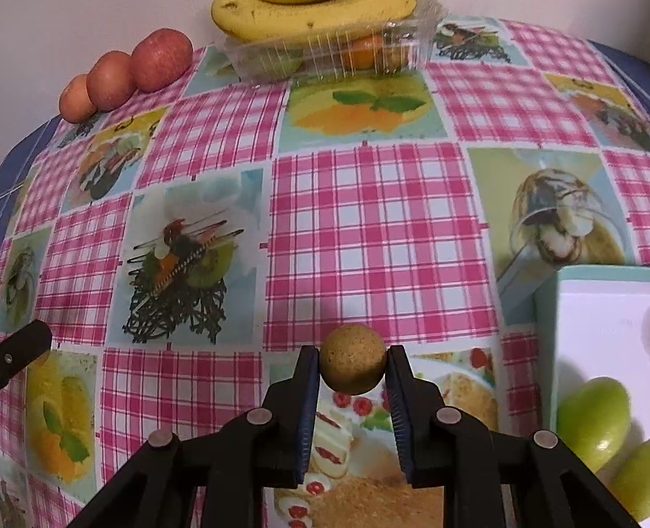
- the spot at column 133, row 42 z-depth: 31cm
- lens-to-spot at column 568, row 192 distance: 16cm
- estimated depth of the spot at column 308, row 361: 10cm
- distance from the spot at column 568, row 192 to the spot at column 479, row 128: 7cm
- measured distance the spot at column 308, row 361 to the spot at column 133, row 42: 47cm
- d_depth(the spot at column 479, row 128, the spot at column 312, row 494): 6cm
- the spot at column 549, row 339 z-depth: 12cm
